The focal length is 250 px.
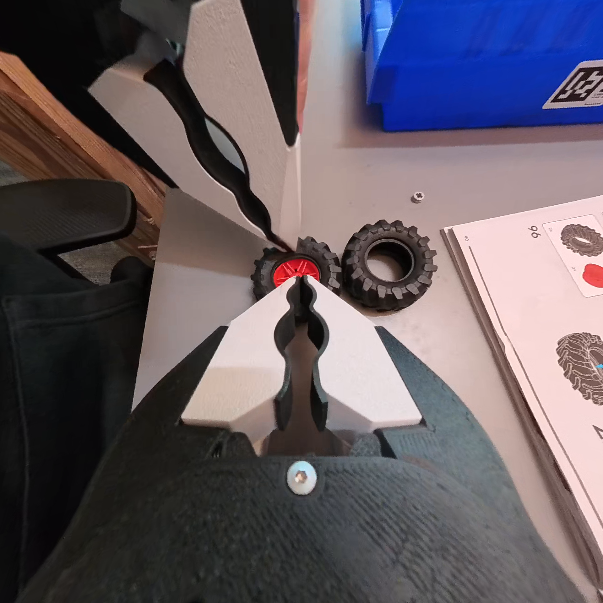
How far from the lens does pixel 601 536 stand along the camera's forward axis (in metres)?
0.113

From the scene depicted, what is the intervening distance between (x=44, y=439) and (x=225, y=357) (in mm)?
135

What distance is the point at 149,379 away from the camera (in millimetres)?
162

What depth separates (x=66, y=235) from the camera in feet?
0.817

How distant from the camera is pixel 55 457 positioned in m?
0.135

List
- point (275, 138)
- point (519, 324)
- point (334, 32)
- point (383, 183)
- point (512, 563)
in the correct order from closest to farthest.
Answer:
point (512, 563) → point (275, 138) → point (519, 324) → point (383, 183) → point (334, 32)

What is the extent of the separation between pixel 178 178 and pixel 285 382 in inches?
3.88

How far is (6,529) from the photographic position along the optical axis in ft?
0.356

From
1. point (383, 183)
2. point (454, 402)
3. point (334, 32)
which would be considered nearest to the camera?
point (454, 402)

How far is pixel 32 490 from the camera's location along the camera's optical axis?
0.121m

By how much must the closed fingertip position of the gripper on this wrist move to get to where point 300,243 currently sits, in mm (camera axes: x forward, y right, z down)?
(4, -1, -21)

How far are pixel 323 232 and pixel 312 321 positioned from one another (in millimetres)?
101

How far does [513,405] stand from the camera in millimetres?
142

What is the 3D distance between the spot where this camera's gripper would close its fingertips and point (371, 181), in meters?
0.105

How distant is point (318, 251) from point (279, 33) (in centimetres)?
9.6

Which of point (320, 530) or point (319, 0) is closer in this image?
point (320, 530)

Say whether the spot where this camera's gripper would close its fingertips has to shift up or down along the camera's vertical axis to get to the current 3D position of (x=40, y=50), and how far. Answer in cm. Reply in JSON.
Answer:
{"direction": "up", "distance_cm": 6.3}

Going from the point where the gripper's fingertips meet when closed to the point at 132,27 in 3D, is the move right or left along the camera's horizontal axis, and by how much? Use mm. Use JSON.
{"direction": "left", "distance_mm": 56}

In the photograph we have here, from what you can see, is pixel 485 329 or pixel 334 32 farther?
pixel 334 32

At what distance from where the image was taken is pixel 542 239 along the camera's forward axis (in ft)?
0.551

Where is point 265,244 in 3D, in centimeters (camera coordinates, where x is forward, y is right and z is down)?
(18.6, -2.6, -4.2)

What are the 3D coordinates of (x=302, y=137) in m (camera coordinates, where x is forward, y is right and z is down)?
(0.216, 0.001, -0.140)

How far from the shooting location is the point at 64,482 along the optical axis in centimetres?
13.4

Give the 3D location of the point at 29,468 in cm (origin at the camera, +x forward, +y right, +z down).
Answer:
(12.3, -13.3, 8.1)

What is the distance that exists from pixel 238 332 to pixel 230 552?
0.195 ft

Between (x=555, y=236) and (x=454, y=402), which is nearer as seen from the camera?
(x=454, y=402)

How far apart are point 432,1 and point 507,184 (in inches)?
4.78
